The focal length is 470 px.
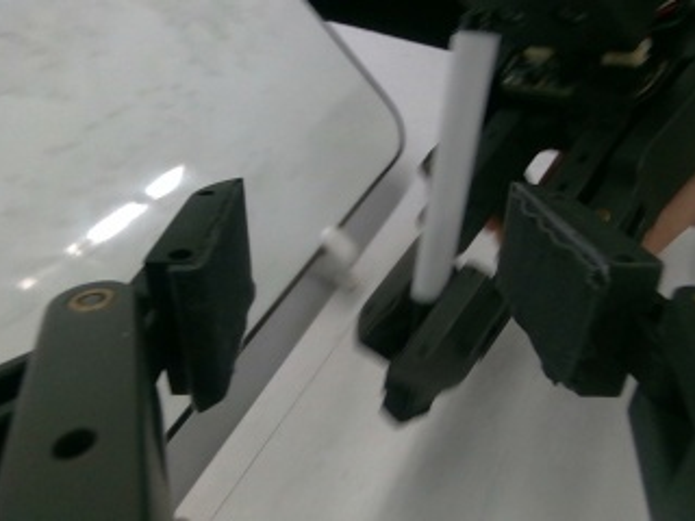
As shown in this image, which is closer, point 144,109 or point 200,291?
point 200,291

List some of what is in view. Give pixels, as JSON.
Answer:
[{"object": "white marker", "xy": [452, 163]}]

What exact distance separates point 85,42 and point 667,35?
218 millimetres

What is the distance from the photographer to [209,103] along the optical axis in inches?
9.11

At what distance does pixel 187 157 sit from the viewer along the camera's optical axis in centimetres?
21.7

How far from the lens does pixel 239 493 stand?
19.4 cm

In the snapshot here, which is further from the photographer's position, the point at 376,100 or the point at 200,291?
the point at 376,100

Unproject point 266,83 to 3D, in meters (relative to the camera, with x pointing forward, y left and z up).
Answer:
(0.255, 0.044, 0.096)

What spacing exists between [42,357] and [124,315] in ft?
0.040

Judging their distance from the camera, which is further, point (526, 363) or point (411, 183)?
point (411, 183)

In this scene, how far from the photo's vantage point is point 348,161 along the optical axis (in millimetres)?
275

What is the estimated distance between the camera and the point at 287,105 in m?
0.260

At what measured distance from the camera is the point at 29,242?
171 millimetres

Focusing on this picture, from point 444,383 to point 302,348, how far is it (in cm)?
11.6

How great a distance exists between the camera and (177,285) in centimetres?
7.8

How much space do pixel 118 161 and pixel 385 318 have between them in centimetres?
13.2

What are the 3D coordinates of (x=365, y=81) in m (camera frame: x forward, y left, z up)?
(0.304, -0.012, 0.116)

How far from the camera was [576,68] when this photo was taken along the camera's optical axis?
142 mm
